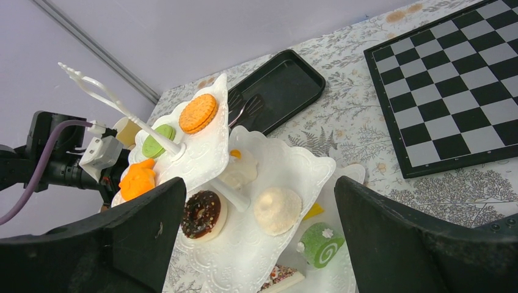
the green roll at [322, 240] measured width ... 0.05 m
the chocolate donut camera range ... 0.34 m
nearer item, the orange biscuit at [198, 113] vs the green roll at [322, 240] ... The orange biscuit
